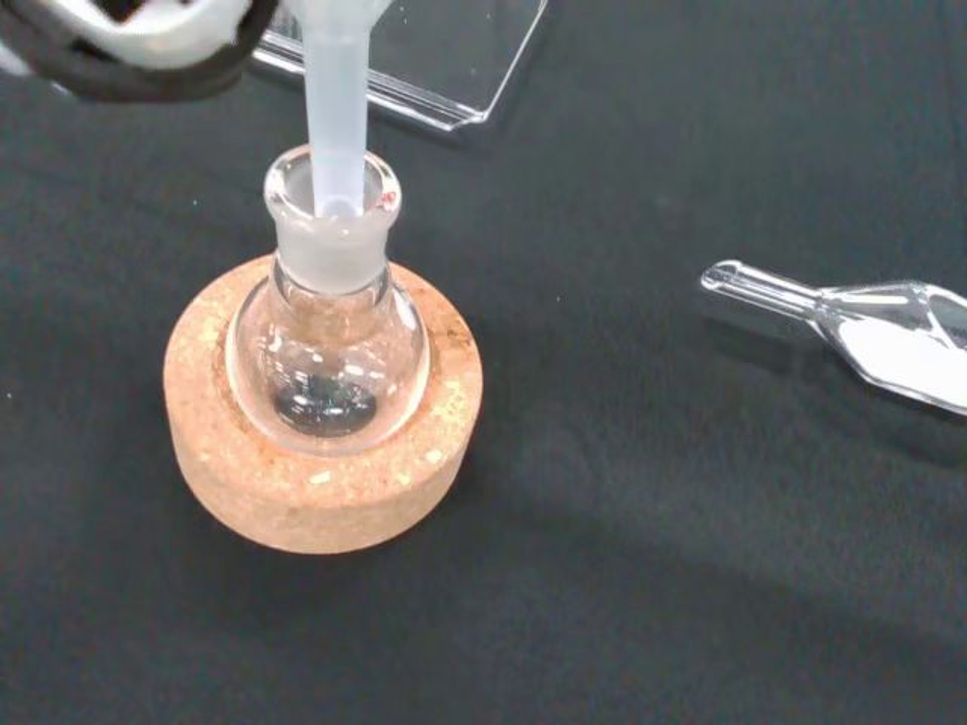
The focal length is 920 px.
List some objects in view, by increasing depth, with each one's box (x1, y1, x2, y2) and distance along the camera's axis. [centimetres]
- glass round-bottom flask: [227, 147, 429, 456]; 21.3 cm
- glass weighing funnel: [701, 260, 967, 415]; 30.2 cm
- clear plastic tray: [255, 0, 548, 131]; 35.4 cm

